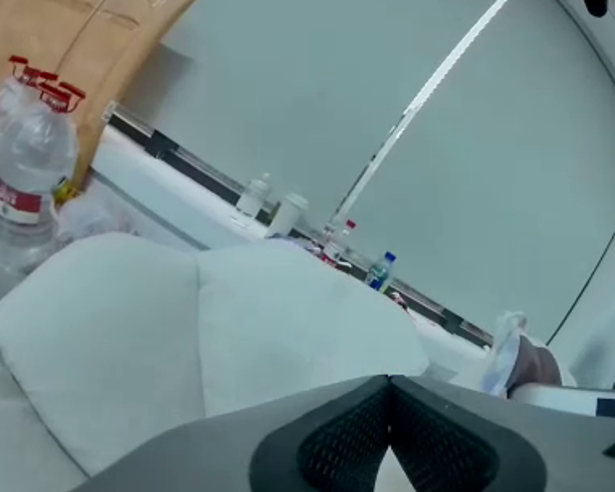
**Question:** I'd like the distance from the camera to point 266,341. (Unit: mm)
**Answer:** 362 mm

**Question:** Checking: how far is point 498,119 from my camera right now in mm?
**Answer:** 924 mm

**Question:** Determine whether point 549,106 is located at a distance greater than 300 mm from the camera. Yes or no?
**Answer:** yes

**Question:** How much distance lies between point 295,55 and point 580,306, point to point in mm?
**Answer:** 2506 mm

